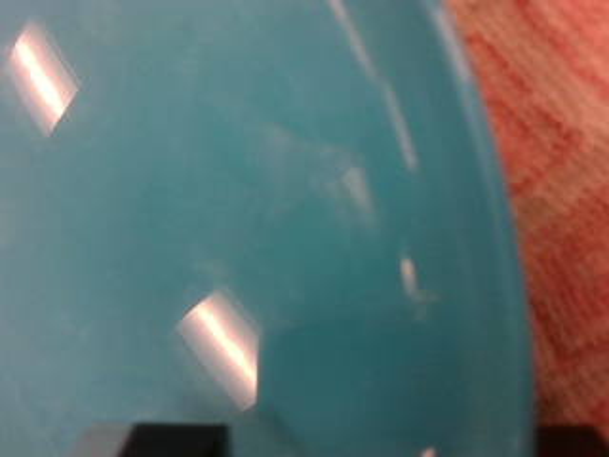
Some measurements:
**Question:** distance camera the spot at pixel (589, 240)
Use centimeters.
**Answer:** 6.5

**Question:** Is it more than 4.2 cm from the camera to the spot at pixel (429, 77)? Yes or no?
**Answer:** yes

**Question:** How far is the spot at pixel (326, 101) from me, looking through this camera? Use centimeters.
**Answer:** 7.4

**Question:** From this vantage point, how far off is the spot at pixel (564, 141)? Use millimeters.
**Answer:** 64

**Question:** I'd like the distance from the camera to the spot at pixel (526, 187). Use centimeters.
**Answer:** 6.6

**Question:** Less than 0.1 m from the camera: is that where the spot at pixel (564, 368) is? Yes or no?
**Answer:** yes

